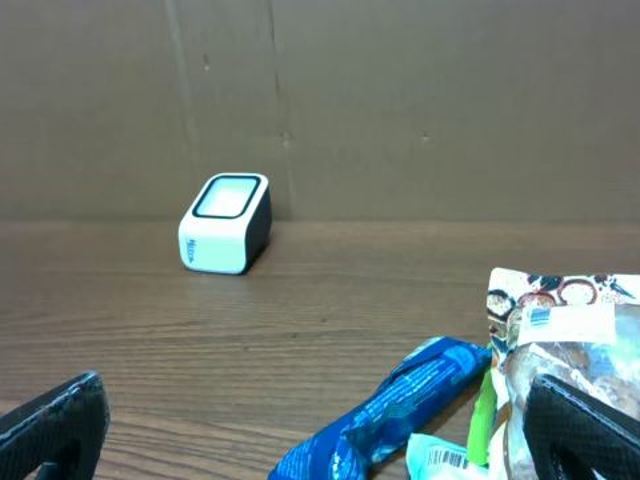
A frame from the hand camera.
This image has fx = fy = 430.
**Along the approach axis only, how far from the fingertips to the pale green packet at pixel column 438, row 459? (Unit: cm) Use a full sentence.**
Ignoring sideways offset, the pale green packet at pixel column 438, row 459 is ahead of the fingertips along the gripper's pointing direction by 11.0 centimetres.

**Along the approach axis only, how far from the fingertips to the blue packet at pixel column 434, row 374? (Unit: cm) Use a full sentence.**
Ignoring sideways offset, the blue packet at pixel column 434, row 374 is ahead of the fingertips along the gripper's pointing direction by 16.1 centimetres.

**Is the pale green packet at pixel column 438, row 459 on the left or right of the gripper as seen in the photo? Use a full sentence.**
To line up with the pale green packet at pixel column 438, row 459, the gripper must shift right.

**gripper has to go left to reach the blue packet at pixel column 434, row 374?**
no

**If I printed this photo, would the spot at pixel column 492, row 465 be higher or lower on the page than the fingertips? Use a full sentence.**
In the photo, the spot at pixel column 492, row 465 appears lower than the fingertips.

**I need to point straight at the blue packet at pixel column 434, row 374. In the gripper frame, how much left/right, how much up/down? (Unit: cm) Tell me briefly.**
Move 8.2 centimetres to the right and 13.8 centimetres down.

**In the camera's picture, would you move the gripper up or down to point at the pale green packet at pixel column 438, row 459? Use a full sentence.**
In this camera frame, the fingers aim at the pale green packet at pixel column 438, row 459 once they move down.

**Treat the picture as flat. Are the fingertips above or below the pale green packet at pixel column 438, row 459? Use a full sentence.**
The fingertips appear above the pale green packet at pixel column 438, row 459 in the picture.

